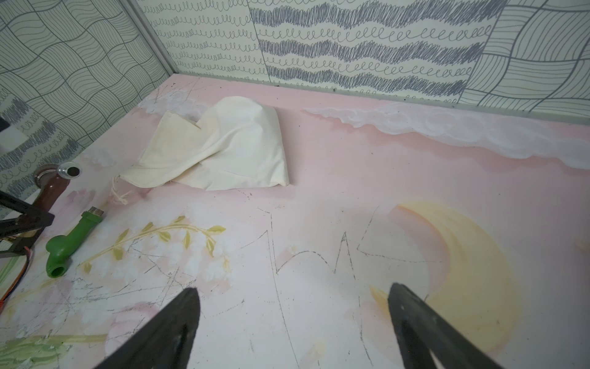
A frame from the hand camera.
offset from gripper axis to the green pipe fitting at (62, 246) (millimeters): left by 372, down by 150
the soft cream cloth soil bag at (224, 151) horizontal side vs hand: left
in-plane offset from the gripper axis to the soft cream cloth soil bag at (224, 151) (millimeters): left by 115, down by 26
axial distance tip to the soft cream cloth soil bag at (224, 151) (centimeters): 26.2
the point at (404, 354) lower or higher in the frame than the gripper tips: lower
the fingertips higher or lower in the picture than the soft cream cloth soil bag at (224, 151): lower
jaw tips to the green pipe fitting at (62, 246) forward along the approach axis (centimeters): 18.6
